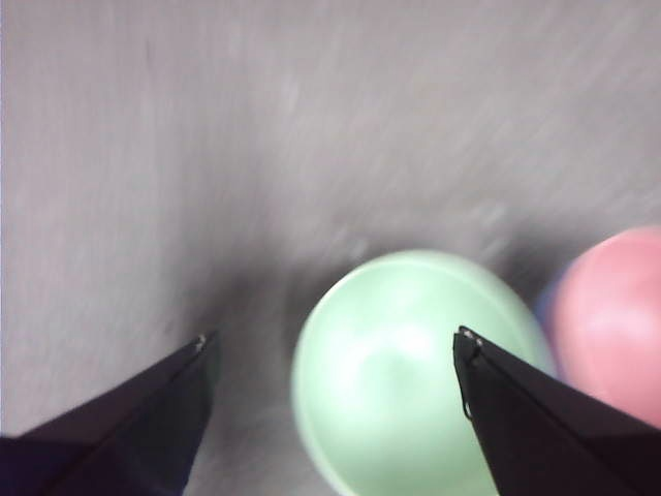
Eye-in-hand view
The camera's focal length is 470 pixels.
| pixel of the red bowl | column 610, row 315 |
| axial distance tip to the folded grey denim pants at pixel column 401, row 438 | Not in this picture. |
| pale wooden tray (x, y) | Not in frame. |
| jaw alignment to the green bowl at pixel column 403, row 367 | Right 1.8 inches, then down 4.9 inches. |
